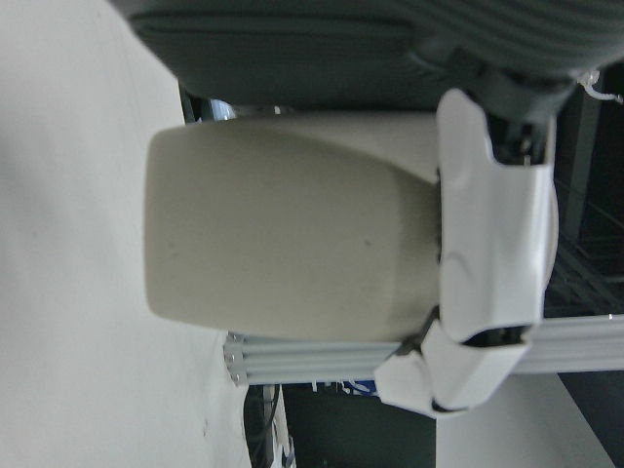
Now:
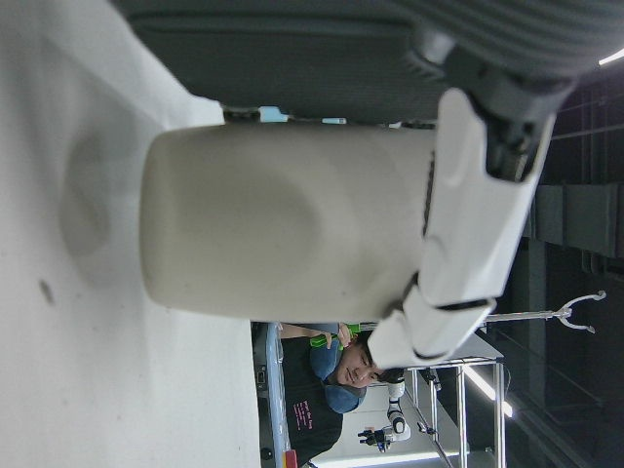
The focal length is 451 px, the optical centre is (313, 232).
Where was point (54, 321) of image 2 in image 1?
out of view
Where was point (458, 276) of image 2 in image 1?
moved
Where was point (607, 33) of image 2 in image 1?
on the gripper
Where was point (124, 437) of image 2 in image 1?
out of view
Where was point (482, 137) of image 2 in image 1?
moved
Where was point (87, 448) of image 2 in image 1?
out of view
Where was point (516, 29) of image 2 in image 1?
on the gripper
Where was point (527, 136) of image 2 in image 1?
on the gripper
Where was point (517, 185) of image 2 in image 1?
moved
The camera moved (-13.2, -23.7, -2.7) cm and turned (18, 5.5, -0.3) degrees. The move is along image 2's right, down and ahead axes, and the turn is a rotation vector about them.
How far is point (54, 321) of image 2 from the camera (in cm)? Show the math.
Match in image 1: out of view, so can't triangulate
Estimated depth ≈ 11.4 cm
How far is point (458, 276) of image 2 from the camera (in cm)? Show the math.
Match in image 1: it moved, so can't triangulate
Estimated depth ≈ 8.4 cm
